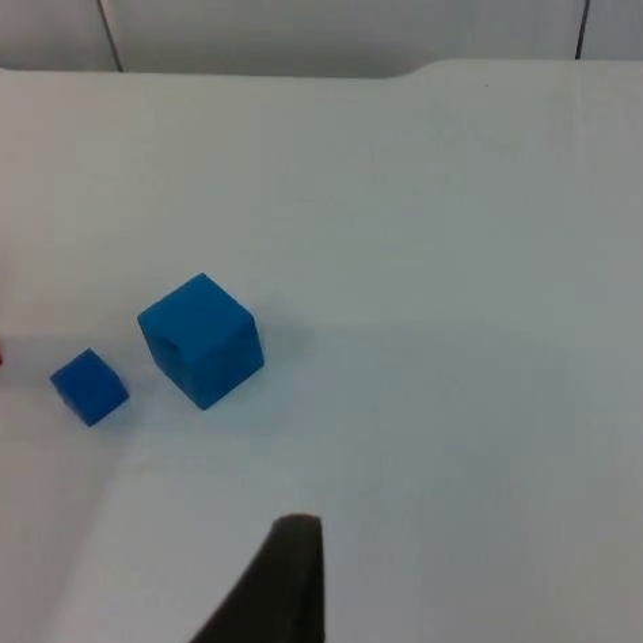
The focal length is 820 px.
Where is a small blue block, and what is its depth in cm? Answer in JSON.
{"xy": [88, 385], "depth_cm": 47.6}
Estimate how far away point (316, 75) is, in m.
0.733
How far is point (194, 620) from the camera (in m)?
0.418
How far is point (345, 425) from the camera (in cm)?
48.3
